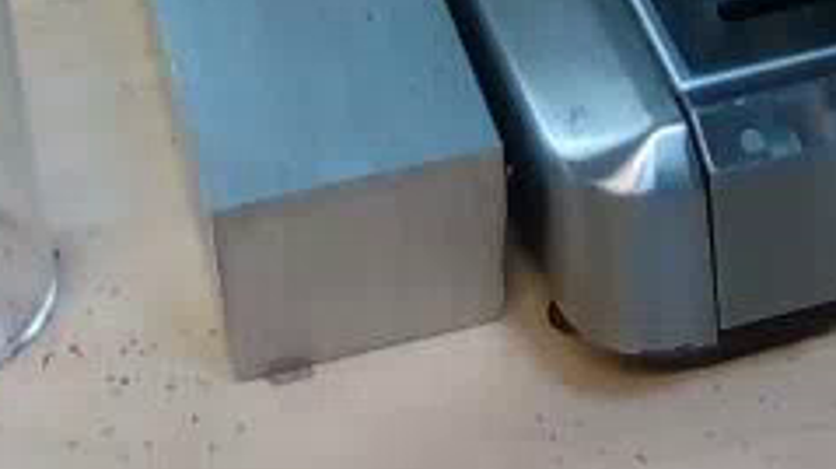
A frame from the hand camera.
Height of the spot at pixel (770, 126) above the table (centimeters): 5
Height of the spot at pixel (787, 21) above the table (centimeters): 6
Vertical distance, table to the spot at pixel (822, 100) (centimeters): 5
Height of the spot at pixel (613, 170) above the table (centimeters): 5
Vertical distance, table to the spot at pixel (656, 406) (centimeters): 0
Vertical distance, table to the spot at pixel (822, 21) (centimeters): 6
